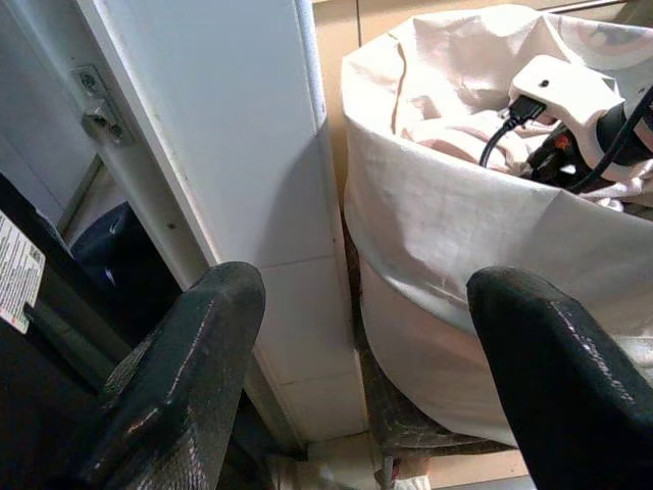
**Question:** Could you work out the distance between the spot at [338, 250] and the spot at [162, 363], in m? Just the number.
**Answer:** 0.384

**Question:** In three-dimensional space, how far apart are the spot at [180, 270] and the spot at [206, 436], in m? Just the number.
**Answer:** 0.400

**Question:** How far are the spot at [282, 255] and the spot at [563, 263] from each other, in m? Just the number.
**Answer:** 0.273

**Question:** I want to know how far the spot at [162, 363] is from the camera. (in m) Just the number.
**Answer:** 0.062

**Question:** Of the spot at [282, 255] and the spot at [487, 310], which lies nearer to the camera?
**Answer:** spot at [487, 310]

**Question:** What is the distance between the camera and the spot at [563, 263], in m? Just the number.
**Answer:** 0.243

